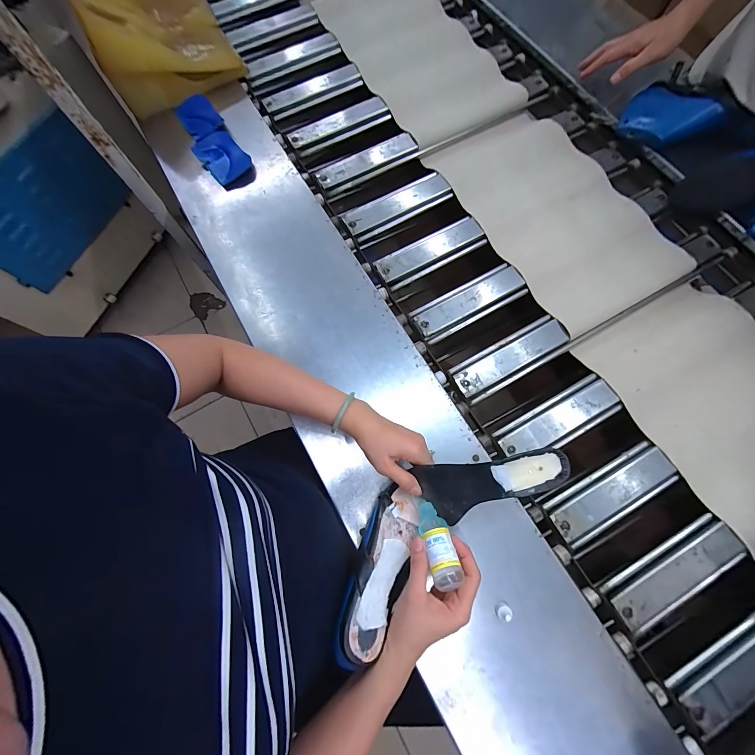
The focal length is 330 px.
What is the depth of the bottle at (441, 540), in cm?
38.5
